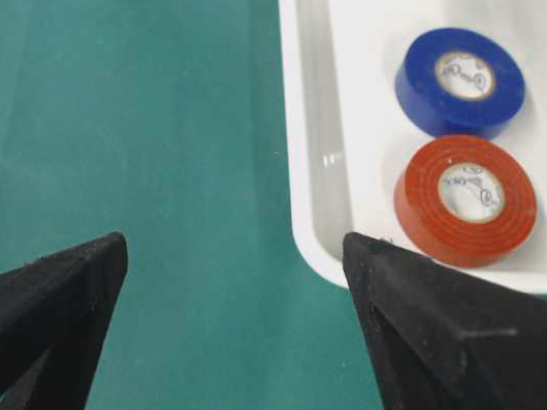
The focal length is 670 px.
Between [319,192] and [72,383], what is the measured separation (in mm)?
259

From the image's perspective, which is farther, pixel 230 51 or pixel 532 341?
pixel 230 51

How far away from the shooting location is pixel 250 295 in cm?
33.5

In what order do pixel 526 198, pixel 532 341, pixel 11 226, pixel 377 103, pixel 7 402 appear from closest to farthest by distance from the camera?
pixel 532 341, pixel 7 402, pixel 11 226, pixel 526 198, pixel 377 103

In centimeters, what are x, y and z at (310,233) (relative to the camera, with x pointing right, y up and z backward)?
(1.7, -1.4, -31.6)

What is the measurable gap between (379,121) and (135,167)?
0.478 ft

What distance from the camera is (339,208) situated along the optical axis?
1.207 ft

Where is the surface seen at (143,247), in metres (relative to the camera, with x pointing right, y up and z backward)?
(-0.066, -0.022, -0.339)

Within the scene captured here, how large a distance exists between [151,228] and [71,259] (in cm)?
21.9

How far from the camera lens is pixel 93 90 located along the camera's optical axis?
0.38m

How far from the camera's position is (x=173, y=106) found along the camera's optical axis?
0.39 m

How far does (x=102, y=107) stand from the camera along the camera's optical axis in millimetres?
377

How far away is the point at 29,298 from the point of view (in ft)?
0.34

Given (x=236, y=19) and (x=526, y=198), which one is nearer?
(x=526, y=198)

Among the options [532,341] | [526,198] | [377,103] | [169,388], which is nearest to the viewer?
[532,341]

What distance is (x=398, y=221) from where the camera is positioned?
14.55 inches

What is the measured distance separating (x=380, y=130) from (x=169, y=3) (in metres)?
0.15

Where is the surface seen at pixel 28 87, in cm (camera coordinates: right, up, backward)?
(-13.8, 6.7, -37.6)

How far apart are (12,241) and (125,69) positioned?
0.12 m

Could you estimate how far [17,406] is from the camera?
0.12 metres

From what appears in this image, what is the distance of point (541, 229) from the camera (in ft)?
1.25

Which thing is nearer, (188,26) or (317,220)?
(317,220)

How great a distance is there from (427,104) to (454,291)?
0.29m
